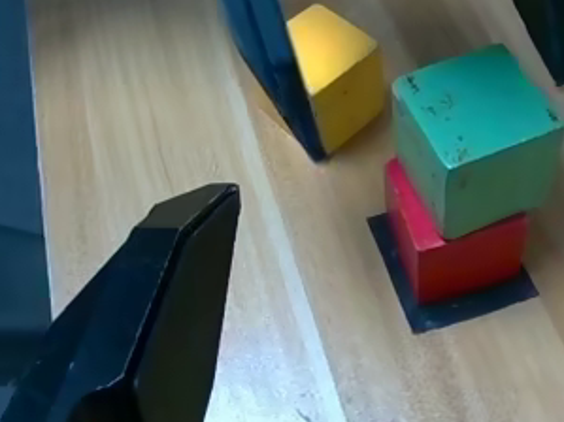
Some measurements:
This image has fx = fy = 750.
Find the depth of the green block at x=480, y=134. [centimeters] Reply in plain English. The depth of the green block at x=480, y=134 is 22 cm.
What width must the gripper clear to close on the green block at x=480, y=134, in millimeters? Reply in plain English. The real width of the green block at x=480, y=134 is roughly 53 mm.
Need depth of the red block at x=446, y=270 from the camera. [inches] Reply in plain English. From the lens, the red block at x=446, y=270 is about 10 in away.
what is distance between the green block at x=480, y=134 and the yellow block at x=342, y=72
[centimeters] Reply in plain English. The distance from the green block at x=480, y=134 to the yellow block at x=342, y=72 is 8 cm.
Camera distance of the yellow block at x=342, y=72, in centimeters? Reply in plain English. The yellow block at x=342, y=72 lies at roughly 29 cm from the camera.
